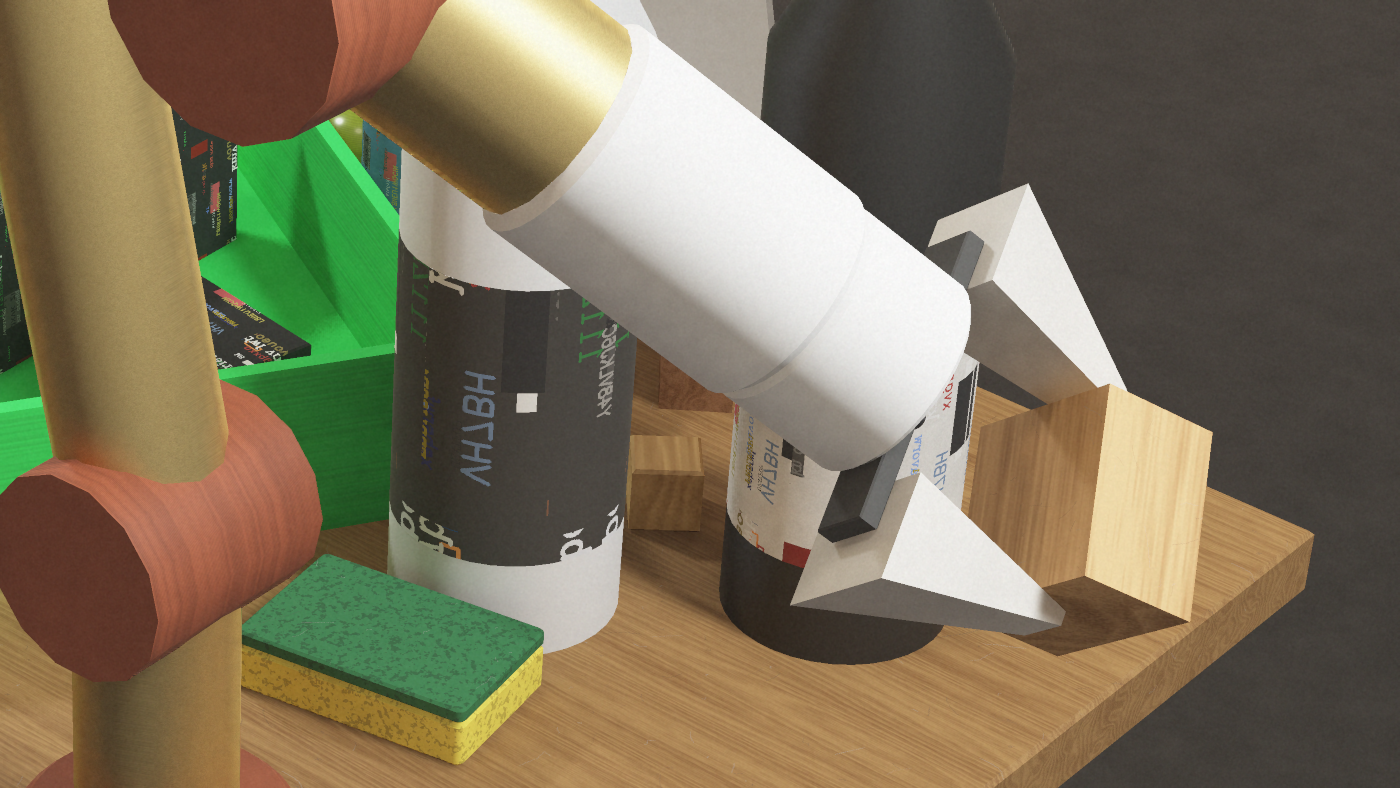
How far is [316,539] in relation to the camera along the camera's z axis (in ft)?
3.987

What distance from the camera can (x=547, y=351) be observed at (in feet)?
4.399

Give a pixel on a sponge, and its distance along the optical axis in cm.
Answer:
(391, 658), 135.5 cm

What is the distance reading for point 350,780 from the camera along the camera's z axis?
1.334 meters

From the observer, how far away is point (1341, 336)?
11.530 ft

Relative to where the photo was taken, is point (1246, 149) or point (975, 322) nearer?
point (975, 322)

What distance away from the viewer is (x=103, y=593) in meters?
1.166

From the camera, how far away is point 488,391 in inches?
53.09

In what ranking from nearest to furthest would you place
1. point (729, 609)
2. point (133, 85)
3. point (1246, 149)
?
1. point (133, 85)
2. point (729, 609)
3. point (1246, 149)

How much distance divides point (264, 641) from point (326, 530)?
0.117 m

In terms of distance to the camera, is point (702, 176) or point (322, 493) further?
point (322, 493)

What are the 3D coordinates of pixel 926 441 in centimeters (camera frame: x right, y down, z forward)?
(8.2, 1.7, 137.6)

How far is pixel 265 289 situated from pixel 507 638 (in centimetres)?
30.8

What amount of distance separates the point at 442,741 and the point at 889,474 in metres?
0.444

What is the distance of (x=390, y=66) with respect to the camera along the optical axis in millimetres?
858

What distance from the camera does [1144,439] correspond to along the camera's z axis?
0.963m

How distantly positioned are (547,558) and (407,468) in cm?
6.1

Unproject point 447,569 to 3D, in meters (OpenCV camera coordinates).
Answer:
(-0.092, 0.064, 1.392)
